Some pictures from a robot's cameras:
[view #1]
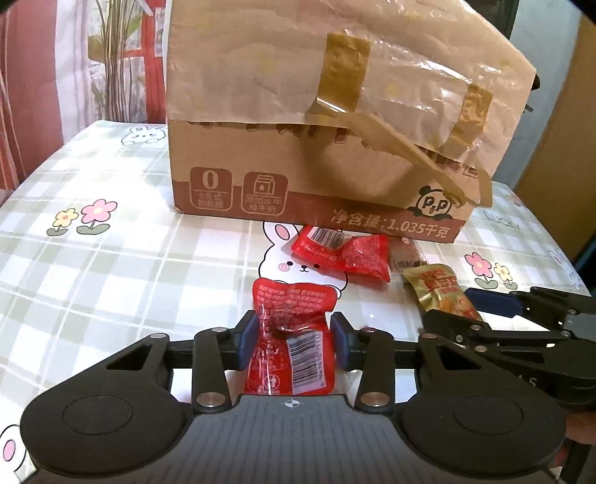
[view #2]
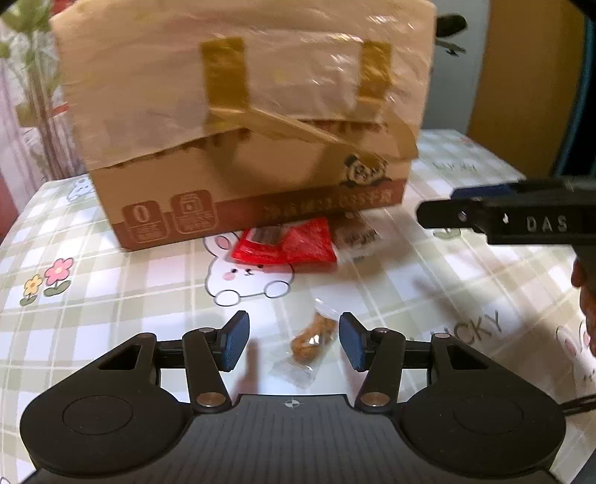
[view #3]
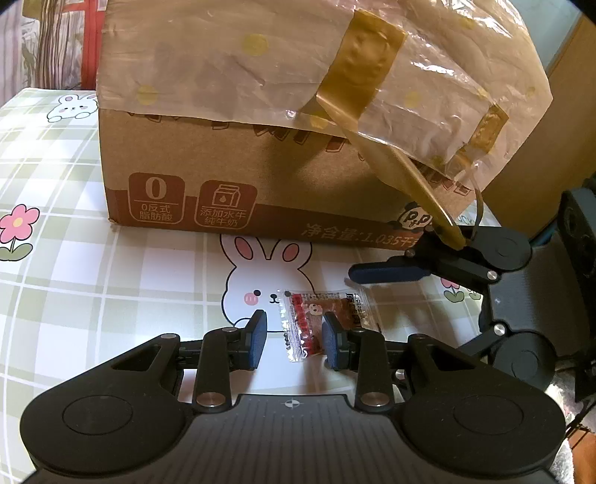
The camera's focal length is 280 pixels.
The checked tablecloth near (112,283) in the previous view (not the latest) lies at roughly 20.6 cm from the camera.
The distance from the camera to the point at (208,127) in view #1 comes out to 18.0 cm.
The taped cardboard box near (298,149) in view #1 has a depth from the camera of 19.6 cm.
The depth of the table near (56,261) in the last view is 13.3 cm.
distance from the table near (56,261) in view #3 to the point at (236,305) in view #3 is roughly 12.8 cm
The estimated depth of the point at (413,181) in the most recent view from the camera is 12.4 cm.
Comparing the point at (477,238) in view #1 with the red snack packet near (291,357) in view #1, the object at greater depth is the point at (477,238) in view #1.
